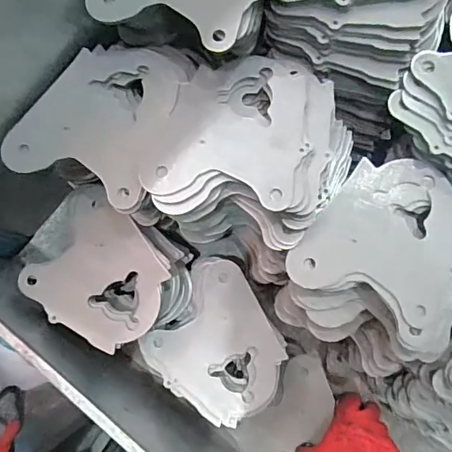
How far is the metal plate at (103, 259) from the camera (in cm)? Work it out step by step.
Edge pixels: (48, 220), (150, 328)
Actual size ≈ 14.9 cm
Size in the image = √((150 - 48)² + (328 - 220)²) = 149 px
Focal length ≈ 460 px
Depth = focal length · actual size / size in the image = 460 · 14.9 / 149 = 46.0 cm
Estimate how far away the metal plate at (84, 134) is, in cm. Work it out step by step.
Edge pixels: (175, 51), (117, 210)
Actual size ≈ 15.5 cm
Size in the image = √((175 - 117)² + (210 - 51)²) = 169 px
Depth = focal length · actual size / size in the image = 460 · 15.5 / 169 = 42.2 cm
